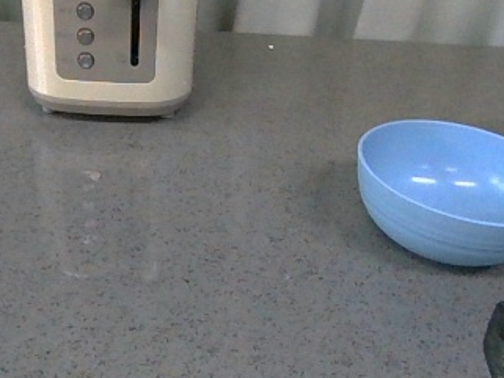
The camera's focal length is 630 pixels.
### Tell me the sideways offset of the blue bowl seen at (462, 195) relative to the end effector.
Right 21.0 cm.

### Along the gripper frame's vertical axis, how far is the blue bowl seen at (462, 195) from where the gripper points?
Down 15.7 cm.

